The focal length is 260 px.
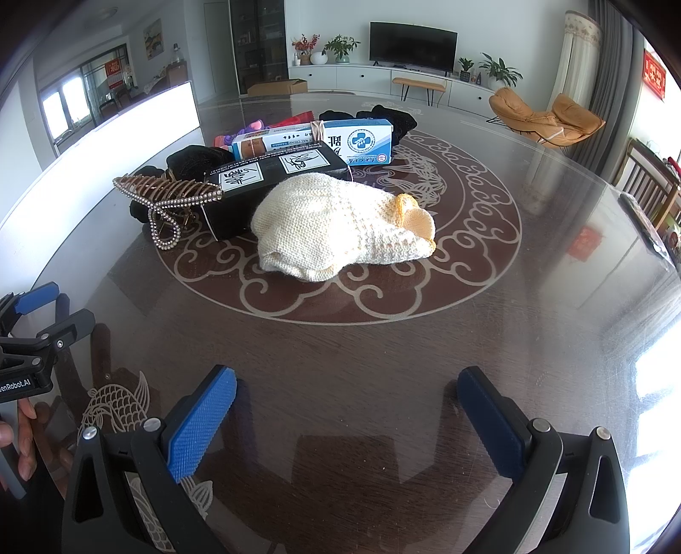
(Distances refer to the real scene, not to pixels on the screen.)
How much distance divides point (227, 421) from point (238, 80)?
418.9cm

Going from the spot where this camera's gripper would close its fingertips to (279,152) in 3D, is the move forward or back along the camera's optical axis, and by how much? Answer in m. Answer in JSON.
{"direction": "forward", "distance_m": 0.044}

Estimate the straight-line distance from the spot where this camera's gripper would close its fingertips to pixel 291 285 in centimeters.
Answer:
5.1

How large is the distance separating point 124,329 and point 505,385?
0.22m

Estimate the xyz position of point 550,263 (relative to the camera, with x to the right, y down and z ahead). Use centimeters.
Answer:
(15.6, -2.2, 15.3)

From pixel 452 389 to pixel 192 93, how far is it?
55.8 centimetres

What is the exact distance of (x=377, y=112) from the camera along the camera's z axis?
0.718ft

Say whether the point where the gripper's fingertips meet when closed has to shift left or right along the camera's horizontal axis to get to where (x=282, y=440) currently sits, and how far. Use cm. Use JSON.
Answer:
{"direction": "left", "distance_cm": 2.7}

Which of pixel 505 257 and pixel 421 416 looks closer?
pixel 421 416

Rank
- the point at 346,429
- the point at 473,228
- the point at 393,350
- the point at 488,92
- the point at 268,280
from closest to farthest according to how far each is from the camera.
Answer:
the point at 346,429
the point at 393,350
the point at 268,280
the point at 473,228
the point at 488,92

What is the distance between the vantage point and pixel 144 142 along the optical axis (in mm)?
267

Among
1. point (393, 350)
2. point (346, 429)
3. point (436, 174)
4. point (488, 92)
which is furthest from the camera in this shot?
point (488, 92)

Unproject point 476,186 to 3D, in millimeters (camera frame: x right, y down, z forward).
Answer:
(120, -98, 206)

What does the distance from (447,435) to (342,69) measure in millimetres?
3255

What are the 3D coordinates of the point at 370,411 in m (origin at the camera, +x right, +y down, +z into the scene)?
(0.010, 0.050, 0.102)

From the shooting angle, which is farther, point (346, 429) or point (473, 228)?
point (473, 228)

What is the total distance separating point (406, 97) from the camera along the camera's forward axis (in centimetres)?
216.7

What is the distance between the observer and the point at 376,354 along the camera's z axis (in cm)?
11.7

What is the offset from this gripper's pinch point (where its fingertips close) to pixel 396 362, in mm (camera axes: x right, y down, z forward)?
(22, -5, -15)

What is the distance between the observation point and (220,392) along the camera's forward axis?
0.294 ft

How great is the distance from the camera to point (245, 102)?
453 mm

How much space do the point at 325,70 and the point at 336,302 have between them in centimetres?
327.9

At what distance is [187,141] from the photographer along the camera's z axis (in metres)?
0.32

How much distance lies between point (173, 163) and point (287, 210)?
0.15 m

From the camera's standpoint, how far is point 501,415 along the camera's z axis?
2.67 inches

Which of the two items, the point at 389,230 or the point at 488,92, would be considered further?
the point at 488,92

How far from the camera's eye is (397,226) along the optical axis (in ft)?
0.43
